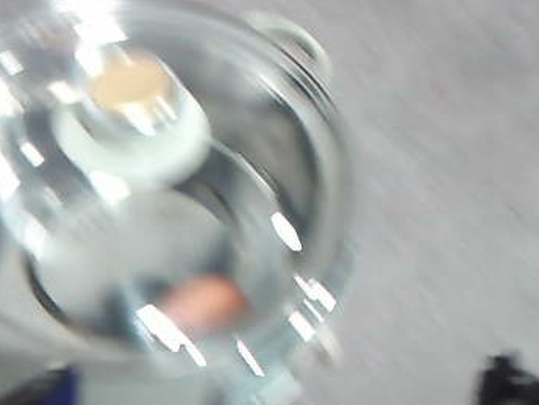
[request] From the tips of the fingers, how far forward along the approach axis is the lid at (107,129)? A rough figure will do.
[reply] roughly 8 inches
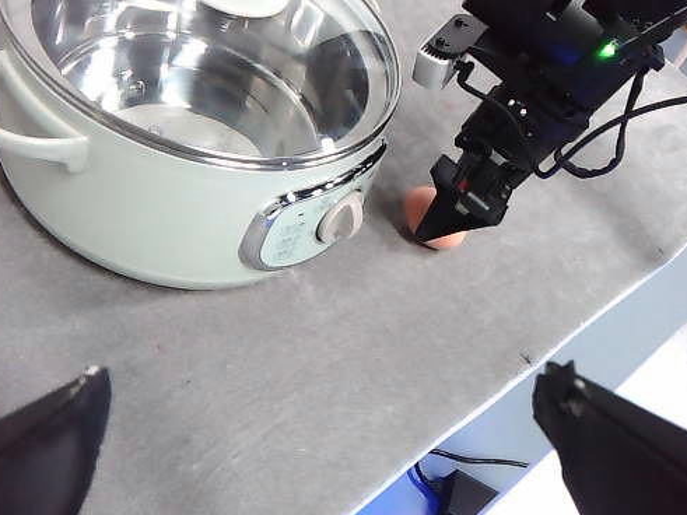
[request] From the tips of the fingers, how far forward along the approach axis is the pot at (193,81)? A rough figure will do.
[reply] roughly 16 inches
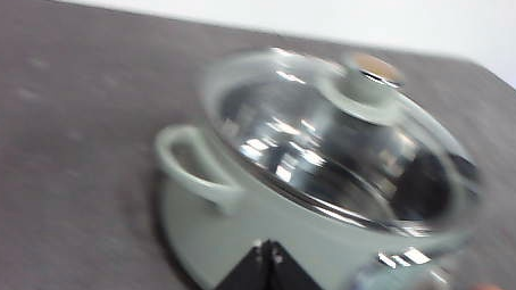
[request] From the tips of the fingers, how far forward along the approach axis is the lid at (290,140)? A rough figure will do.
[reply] roughly 14 inches
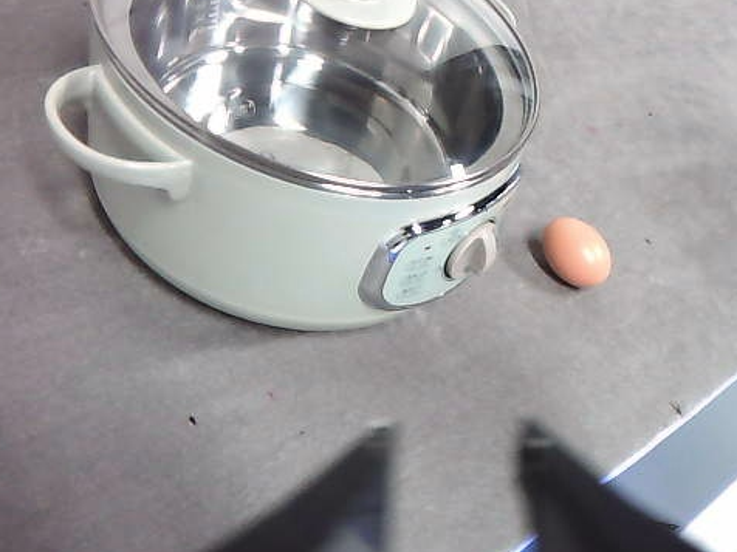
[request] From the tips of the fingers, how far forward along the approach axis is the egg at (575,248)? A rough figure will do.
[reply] roughly 15 inches
